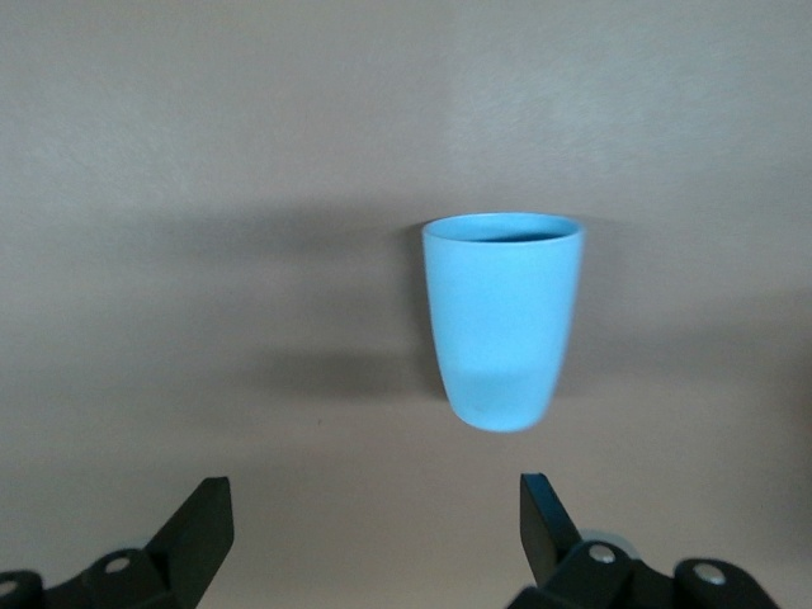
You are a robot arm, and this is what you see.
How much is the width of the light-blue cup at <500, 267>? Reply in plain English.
71 millimeters wide.

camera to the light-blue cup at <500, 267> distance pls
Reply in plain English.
The camera is 225 millimeters from the light-blue cup at <500, 267>.

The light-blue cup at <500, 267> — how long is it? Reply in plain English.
Looks like 121 millimeters.

